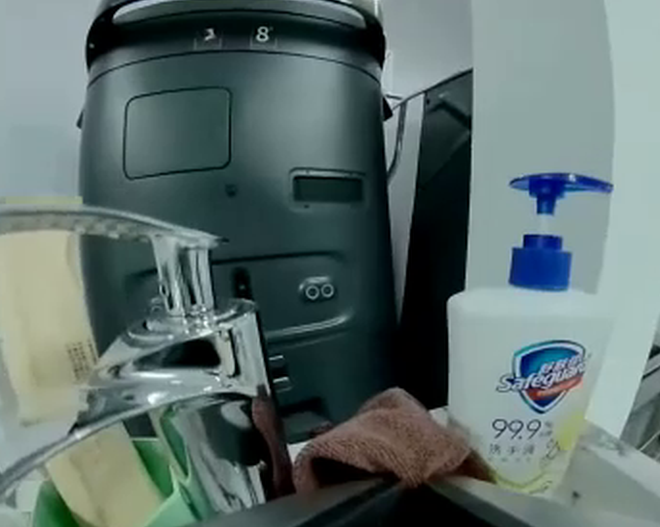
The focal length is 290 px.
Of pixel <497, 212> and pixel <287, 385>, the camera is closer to pixel <497, 212>.
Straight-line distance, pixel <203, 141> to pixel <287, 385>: 391 mm.
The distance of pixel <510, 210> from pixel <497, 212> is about 29 mm.
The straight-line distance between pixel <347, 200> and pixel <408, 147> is 401 mm.
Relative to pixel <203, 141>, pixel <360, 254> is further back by 78 mm.
